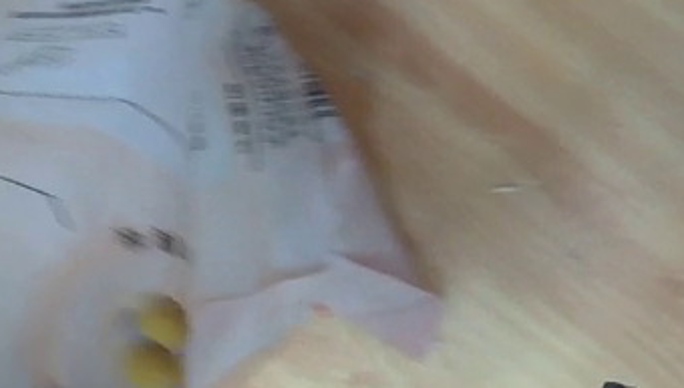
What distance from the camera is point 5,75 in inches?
6.58

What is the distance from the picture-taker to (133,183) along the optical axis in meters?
0.157

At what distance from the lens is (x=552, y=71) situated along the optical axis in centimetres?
29.0

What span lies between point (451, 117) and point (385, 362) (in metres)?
0.094

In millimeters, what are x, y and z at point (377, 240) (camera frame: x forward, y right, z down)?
(293, 12, 16)

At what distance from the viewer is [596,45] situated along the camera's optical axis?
28.6 cm

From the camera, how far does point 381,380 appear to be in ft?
1.055

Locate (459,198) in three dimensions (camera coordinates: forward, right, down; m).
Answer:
(0.303, 0.041, 0.002)

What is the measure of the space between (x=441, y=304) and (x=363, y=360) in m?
0.037

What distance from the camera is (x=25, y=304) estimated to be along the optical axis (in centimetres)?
13.4

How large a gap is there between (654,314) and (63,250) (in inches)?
8.85

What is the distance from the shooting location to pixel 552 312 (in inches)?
12.05

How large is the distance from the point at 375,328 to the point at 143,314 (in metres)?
0.180

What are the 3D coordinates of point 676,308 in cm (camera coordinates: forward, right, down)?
(29.9, 11.7, 4.0)

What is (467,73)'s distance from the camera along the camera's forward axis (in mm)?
294

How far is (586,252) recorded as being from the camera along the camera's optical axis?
0.300 m

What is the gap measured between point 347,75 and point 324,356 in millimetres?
104
